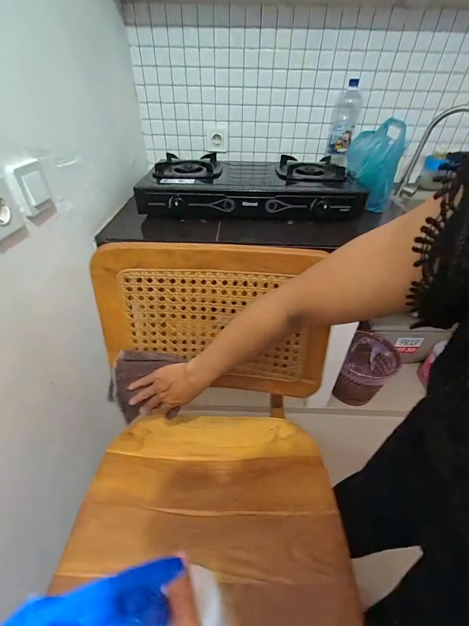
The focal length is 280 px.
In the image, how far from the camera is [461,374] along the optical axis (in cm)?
44.9

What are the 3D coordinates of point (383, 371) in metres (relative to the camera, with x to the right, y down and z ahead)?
(0.589, 0.231, 1.104)

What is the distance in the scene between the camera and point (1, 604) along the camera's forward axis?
329mm

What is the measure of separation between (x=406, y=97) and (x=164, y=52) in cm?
85.9

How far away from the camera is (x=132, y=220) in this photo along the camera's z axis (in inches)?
33.75

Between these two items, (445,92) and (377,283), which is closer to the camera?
(377,283)

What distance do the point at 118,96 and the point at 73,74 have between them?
0.696ft

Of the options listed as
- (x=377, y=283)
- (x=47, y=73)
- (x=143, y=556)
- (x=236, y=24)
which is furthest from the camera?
(x=47, y=73)

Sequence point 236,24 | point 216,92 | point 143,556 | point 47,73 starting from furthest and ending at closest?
point 47,73
point 216,92
point 236,24
point 143,556

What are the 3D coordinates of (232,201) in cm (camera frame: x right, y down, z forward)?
(-0.6, -31.5, 79.0)

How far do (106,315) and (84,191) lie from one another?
414 millimetres

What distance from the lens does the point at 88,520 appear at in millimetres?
445

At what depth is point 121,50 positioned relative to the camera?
0.944 meters

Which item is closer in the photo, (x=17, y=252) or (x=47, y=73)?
(x=17, y=252)

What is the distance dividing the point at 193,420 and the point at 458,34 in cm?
132.1

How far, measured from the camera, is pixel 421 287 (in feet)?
0.622

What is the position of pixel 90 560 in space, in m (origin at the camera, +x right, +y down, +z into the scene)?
(-0.213, 0.365, 0.411)

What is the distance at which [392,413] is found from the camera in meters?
1.310

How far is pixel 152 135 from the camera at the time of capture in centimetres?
114.1

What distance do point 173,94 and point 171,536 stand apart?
1.326 meters

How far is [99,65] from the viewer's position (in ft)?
3.364

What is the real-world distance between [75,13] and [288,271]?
48.23 inches

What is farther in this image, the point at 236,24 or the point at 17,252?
the point at 236,24
